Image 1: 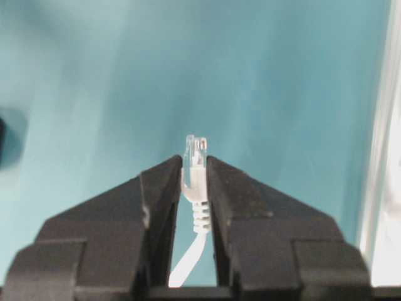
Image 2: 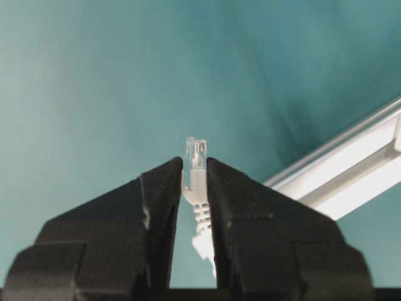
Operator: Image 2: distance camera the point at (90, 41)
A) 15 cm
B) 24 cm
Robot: B
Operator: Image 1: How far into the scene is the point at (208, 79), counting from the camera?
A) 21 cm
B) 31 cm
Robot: A
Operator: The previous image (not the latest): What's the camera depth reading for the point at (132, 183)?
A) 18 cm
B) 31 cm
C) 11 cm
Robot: C
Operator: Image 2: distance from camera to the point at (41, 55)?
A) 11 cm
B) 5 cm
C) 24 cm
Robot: C
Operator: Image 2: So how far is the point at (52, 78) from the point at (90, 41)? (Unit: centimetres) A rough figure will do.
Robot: 3 cm.
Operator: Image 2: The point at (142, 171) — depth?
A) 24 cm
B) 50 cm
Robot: A
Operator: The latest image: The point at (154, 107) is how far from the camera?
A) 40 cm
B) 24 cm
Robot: B
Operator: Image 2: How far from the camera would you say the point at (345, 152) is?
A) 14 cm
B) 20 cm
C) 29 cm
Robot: B
